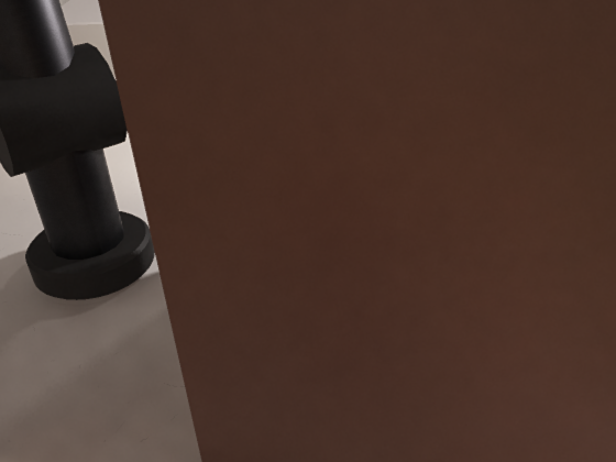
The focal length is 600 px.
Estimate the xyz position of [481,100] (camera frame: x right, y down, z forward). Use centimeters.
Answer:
(7.6, -5.7, 26.6)

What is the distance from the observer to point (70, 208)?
0.60m

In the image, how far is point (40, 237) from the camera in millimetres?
678

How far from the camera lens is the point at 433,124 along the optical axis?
0.899 ft

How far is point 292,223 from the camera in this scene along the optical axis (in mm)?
309

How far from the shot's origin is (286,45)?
0.852 feet

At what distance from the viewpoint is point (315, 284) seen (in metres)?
0.33

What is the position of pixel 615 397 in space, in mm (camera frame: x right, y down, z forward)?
(185, 100, 359)

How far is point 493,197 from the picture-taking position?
292 mm

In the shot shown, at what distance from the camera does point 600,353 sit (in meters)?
0.34

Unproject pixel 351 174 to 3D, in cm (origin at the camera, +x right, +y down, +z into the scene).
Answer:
(2.1, -2.7, 29.1)

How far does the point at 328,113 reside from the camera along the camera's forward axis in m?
0.28
